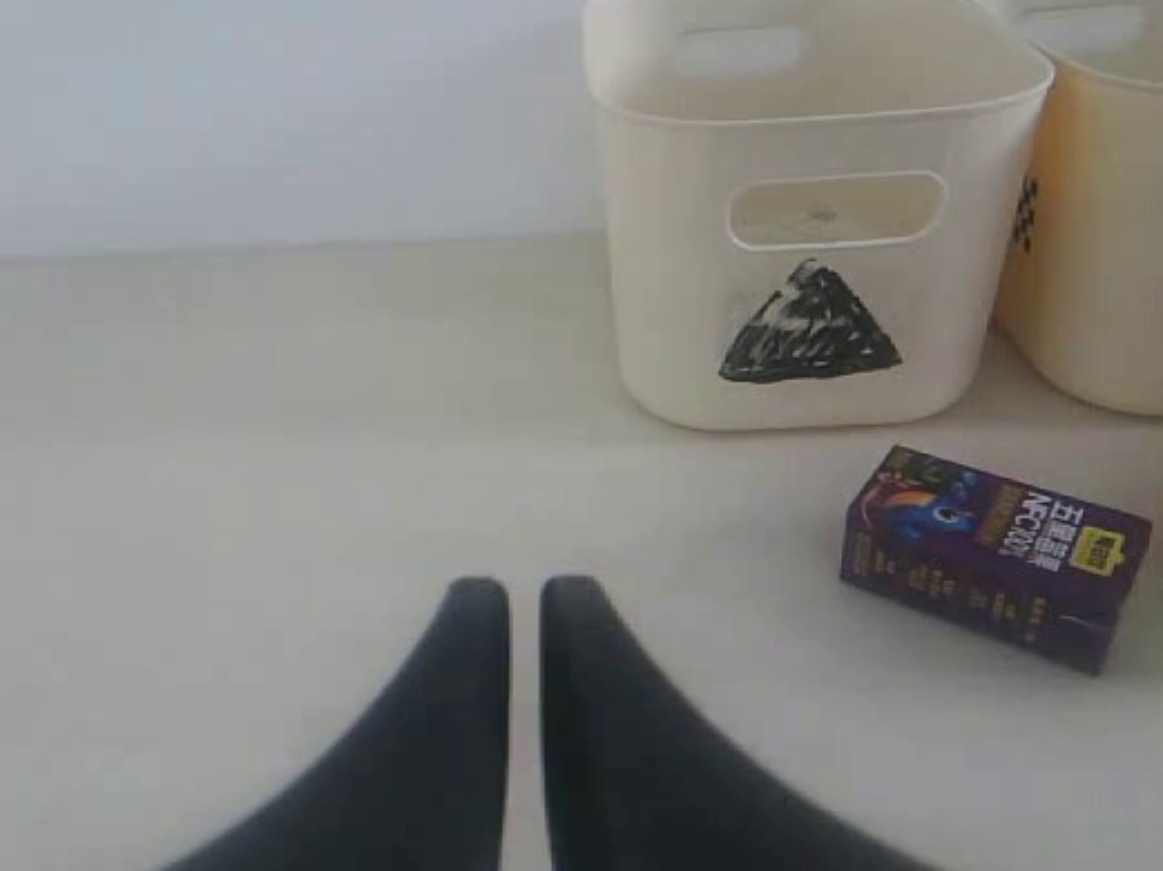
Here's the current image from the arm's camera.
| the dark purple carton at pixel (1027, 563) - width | 2.2 in |
